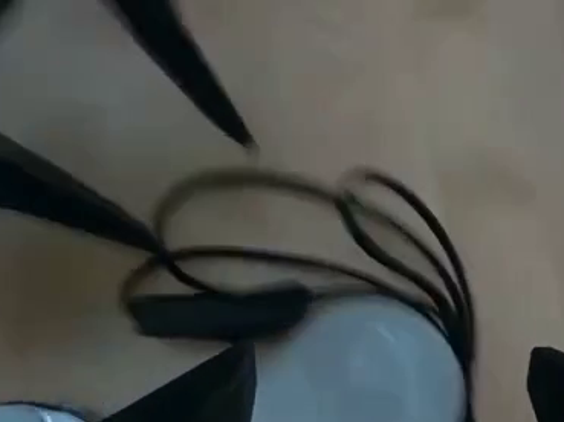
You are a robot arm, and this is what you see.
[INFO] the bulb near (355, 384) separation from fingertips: 3.3 inches
